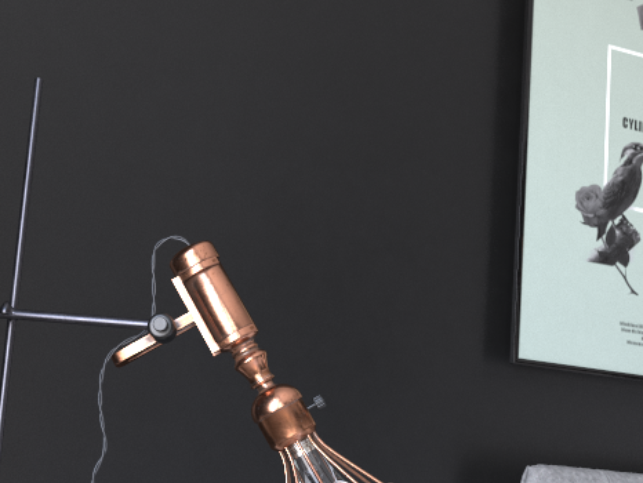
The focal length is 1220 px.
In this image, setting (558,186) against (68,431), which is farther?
(558,186)

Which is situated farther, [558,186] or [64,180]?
[558,186]

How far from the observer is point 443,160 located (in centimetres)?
285

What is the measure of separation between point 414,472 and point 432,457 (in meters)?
0.06

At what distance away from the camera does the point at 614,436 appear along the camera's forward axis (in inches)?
118

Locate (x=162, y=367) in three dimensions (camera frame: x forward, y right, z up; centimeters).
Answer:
(244, -32, -25)

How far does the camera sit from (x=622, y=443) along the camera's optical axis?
3.01 meters

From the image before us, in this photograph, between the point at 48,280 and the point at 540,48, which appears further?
the point at 540,48

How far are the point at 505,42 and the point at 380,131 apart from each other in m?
0.44

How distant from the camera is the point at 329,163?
2.69m

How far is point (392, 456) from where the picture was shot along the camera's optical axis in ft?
8.80

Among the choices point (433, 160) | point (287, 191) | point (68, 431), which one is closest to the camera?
point (68, 431)

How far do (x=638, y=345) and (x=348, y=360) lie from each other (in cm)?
78

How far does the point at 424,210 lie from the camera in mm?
2806

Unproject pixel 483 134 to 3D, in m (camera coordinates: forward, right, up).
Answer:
(2.92, 0.38, 0.25)

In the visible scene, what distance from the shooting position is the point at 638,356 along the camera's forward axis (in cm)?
300

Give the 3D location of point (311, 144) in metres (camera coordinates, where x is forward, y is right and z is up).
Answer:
(2.68, -0.02, 0.21)

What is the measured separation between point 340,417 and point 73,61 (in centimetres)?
93

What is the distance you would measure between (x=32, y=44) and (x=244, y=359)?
3.24ft

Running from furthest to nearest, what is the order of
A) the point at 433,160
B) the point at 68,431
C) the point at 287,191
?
1. the point at 433,160
2. the point at 287,191
3. the point at 68,431

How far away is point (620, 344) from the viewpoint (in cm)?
298

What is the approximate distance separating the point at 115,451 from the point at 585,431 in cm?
118

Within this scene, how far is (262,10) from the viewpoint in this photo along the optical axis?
2659mm
